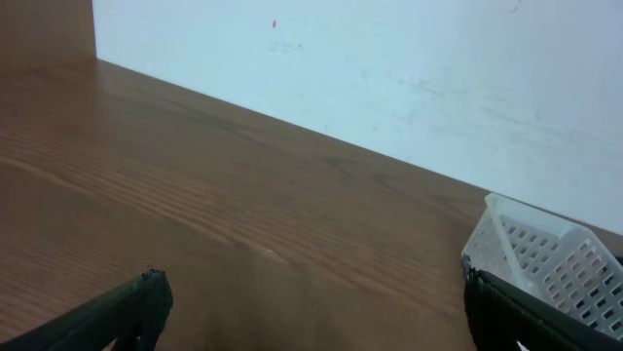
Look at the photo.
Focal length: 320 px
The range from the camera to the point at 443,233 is 452 mm.
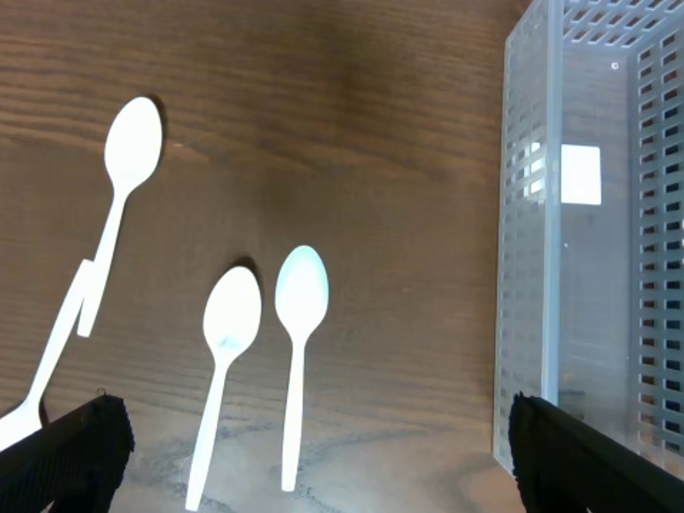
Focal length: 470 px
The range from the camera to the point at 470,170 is 355 mm.
